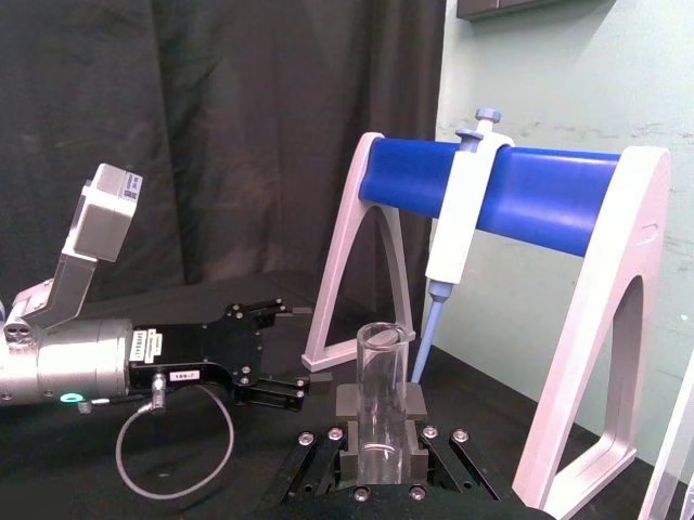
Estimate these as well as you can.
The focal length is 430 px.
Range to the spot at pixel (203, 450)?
Around 0.381 m.

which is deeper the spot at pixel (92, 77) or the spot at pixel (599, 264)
The spot at pixel (92, 77).

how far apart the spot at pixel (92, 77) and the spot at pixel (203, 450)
Around 0.516 m.

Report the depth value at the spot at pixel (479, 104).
Around 0.800 m.

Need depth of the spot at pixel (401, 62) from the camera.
Around 0.790 m.

